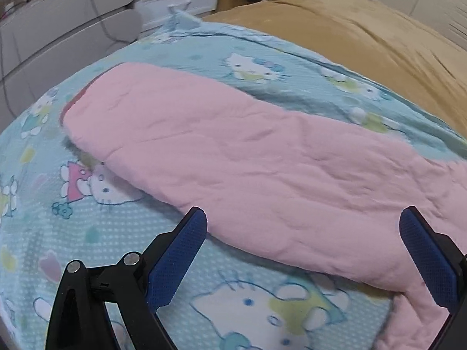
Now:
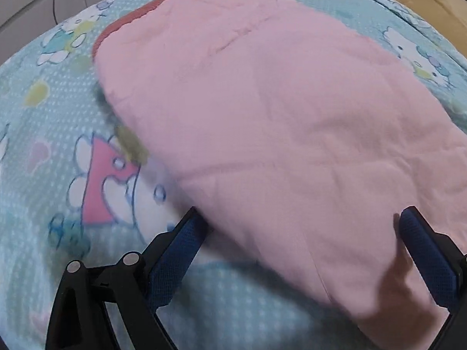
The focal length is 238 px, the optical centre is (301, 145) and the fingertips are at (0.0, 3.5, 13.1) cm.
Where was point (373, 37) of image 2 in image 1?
[213, 66]
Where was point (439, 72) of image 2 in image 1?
[273, 71]
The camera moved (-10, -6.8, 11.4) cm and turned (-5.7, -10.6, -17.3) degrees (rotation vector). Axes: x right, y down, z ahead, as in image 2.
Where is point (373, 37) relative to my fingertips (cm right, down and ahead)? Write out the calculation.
Match in image 1: (213, 66)
Lens distortion: too large to triangulate
Estimated depth ≈ 22.6 cm
Right of the camera ≈ 7.6 cm
Down from the camera ≈ -11.5 cm
Offset = (right, down, depth) - fingertips = (7.6, -11.5, 22.6) - (0.0, 3.5, 13.1) = (7.6, -15.0, 9.5) cm
Between the fingers? no
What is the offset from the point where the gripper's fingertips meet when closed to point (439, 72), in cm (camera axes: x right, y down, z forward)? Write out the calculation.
Match in image 1: (273, 71)
Lens distortion: too large to triangulate
Estimated depth ≈ 23.7 cm
Right of the camera ≈ 16.1 cm
Down from the camera ≈ -8.6 cm
Offset = (right, down, depth) - fingertips = (16.1, -8.6, 23.7) - (0.0, 3.5, 13.1) = (16.1, -12.1, 10.6) cm
Between the fingers? no
